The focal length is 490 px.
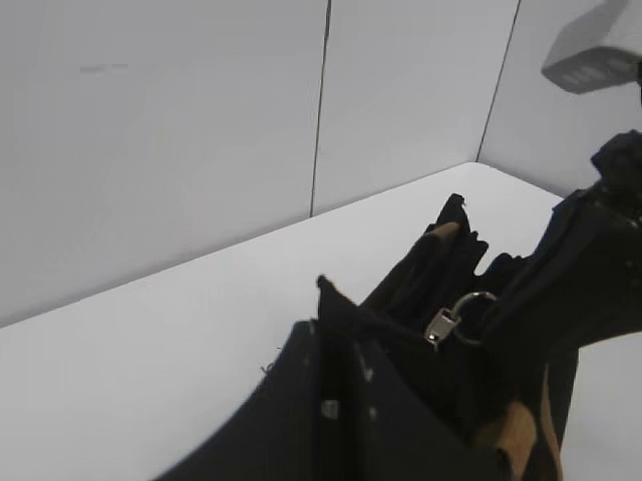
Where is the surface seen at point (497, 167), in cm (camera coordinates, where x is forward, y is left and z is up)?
(89.2, -31.7, 10.2)

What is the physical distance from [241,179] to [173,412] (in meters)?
0.274

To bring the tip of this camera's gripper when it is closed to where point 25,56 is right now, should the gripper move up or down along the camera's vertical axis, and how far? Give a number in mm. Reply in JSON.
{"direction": "up", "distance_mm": 163}

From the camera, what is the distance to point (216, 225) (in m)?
0.588

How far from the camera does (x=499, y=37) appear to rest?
791mm

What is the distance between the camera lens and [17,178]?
1.390 ft

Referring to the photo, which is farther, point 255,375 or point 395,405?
point 255,375

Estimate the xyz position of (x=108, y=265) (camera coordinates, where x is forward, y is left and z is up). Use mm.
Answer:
(521, 223, -43)

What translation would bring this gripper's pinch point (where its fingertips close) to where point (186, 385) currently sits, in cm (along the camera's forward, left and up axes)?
(30.5, 11.8, -10.7)

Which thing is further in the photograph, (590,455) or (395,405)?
(590,455)

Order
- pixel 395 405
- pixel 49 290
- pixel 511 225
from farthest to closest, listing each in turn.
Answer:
pixel 511 225
pixel 49 290
pixel 395 405

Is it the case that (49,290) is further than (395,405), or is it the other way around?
(49,290)

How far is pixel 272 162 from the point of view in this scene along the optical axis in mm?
601

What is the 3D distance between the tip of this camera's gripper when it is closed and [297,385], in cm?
3.4

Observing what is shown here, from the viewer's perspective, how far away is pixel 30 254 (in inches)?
18.17

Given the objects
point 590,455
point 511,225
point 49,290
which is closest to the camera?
point 590,455

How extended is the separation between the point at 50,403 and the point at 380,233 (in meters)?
0.414

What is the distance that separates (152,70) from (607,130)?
2.090ft

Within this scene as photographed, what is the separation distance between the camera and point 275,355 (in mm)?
460

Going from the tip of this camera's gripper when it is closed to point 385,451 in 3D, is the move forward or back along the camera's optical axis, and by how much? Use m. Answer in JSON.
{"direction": "back", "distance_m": 0.052}

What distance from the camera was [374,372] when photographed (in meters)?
0.092

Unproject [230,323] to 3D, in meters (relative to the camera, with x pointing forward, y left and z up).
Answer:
(0.497, 0.091, -0.100)

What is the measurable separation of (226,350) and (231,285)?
102 millimetres

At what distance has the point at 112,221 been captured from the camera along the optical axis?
50.3 centimetres

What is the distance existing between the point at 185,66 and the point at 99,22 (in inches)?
3.35

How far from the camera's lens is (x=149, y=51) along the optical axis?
453 mm

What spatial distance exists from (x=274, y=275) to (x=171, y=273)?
11.7 centimetres
